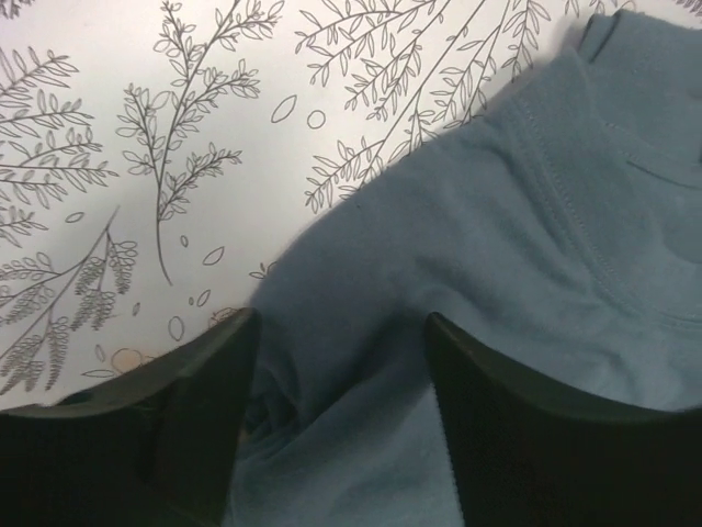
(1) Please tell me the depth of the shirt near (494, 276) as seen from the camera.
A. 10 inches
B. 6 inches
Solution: B
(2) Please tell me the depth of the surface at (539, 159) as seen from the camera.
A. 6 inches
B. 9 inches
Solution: A
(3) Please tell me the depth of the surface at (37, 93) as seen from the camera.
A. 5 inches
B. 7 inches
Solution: A
